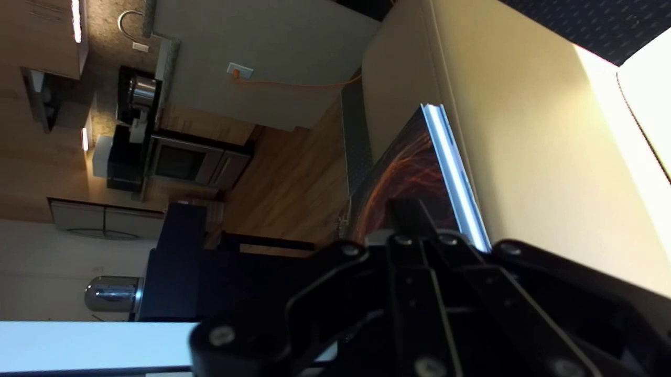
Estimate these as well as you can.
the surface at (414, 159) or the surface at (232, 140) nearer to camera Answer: the surface at (414, 159)
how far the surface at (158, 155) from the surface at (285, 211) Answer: 1.57 m
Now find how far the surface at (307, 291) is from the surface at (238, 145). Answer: 3.46 m
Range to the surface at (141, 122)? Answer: 3.20 m
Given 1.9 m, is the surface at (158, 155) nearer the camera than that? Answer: no
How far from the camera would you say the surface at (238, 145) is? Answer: 3.42 m
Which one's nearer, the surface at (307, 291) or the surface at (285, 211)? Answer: the surface at (307, 291)
